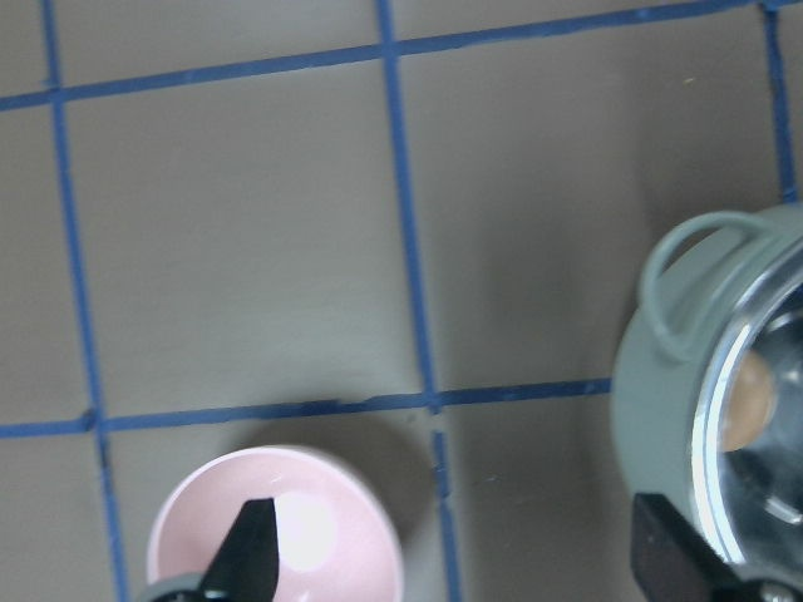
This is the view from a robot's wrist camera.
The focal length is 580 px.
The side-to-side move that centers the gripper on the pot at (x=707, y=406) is 131 millimeters to the right.
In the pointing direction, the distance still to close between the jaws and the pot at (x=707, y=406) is 114 millimeters.
